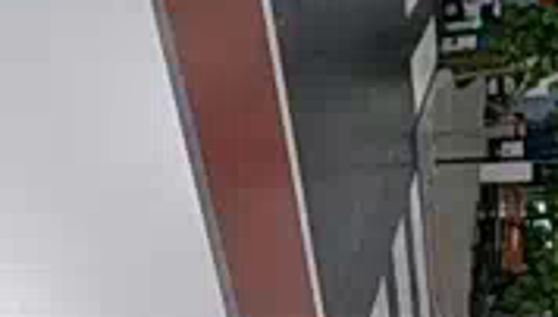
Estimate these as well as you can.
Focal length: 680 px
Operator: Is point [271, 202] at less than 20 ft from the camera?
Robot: Yes
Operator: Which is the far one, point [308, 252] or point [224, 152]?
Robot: point [308, 252]
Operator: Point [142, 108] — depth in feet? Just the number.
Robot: 1.1
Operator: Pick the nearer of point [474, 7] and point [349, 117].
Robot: point [349, 117]
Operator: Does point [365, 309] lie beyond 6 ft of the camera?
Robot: Yes
